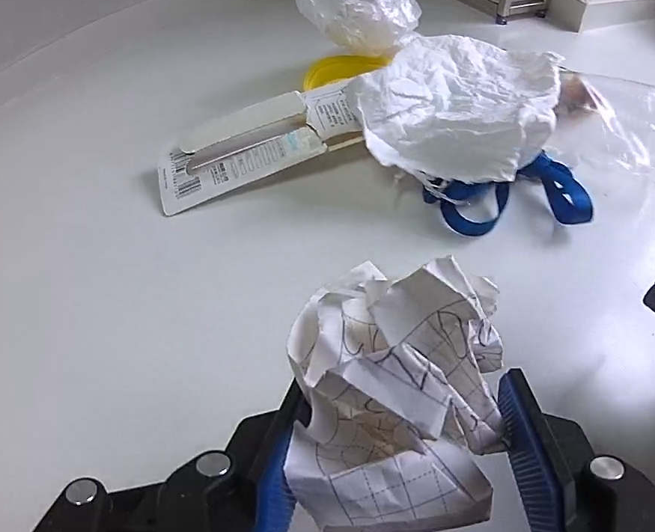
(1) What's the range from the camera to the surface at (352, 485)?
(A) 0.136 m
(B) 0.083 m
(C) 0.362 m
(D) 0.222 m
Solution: (B) 0.083 m
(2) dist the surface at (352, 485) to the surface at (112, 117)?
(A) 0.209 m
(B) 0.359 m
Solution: (B) 0.359 m
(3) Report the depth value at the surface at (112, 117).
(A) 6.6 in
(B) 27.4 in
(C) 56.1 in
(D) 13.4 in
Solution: (D) 13.4 in
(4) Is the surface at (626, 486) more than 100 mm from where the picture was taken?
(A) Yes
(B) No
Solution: (B) No
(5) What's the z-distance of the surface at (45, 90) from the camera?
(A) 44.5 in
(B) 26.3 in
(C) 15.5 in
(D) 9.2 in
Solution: (C) 15.5 in
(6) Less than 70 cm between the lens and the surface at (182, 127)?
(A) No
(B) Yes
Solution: (B) Yes
